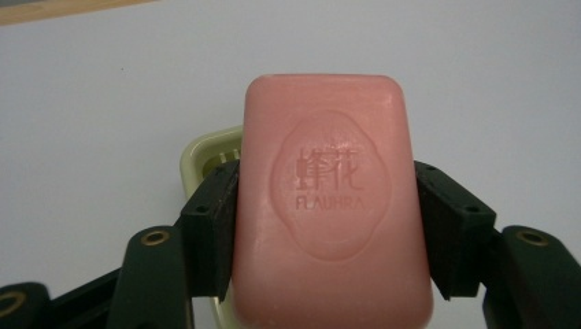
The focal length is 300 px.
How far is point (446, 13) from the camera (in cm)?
30.9
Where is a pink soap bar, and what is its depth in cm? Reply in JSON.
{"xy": [329, 270], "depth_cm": 6.7}
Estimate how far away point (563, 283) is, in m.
0.050
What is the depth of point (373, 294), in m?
0.066
